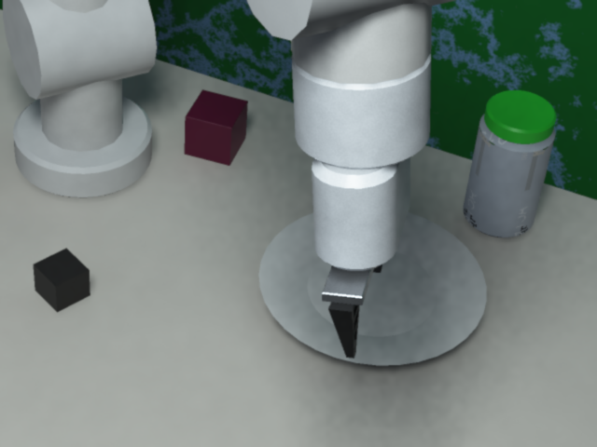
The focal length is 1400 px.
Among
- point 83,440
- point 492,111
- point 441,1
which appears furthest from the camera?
point 492,111

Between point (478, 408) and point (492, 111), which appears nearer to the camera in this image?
point (478, 408)

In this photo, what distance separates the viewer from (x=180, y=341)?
112.1 centimetres

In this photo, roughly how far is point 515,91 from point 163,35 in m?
0.748

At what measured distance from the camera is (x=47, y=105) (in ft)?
3.984

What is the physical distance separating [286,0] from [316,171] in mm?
107

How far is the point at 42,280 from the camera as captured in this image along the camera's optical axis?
1130mm

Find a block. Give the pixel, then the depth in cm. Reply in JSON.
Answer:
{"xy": [215, 127], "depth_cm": 126.3}

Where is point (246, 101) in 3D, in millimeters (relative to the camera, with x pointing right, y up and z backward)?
(-48, 112, -1289)

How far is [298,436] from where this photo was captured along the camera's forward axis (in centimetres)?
105.7

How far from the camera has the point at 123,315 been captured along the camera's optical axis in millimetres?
1138

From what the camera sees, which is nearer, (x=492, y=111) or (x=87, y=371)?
(x=87, y=371)

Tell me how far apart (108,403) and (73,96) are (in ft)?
0.920

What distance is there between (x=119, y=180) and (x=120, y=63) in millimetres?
115

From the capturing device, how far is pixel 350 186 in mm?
729

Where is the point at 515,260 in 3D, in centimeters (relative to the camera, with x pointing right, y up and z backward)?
(18.9, -3.2, -122.0)

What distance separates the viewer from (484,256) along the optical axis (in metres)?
1.221

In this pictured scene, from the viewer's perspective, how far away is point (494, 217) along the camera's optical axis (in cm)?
121.9
